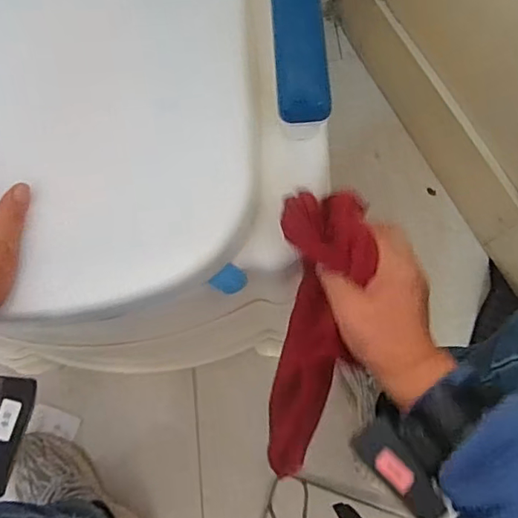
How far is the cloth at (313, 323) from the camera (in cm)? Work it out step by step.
Opposite edges: (309, 192), (291, 475)
Physical span ≈ 25.3 cm
Span in pixels = √((309 − 291)² + (475 − 192)²) = 284 px
Focal length ≈ 510 px
Depth = focal length × physical span / span in pixels = 510 × 25.3 / 284 = 45.4 cm
